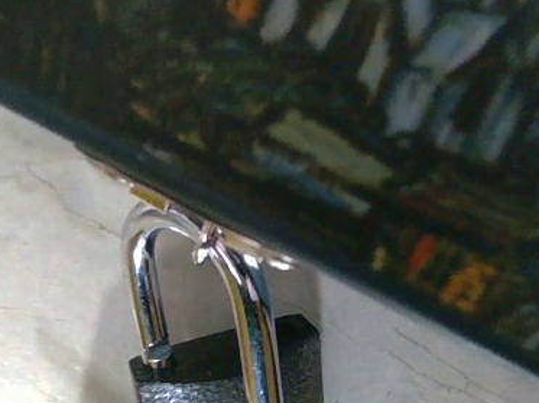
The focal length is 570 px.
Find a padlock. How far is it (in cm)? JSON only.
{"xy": [230, 400], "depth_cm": 9.8}
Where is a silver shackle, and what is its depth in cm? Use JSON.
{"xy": [139, 239], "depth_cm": 9.6}
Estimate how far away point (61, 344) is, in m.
0.12
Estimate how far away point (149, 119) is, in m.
0.04
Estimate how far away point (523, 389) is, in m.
0.11
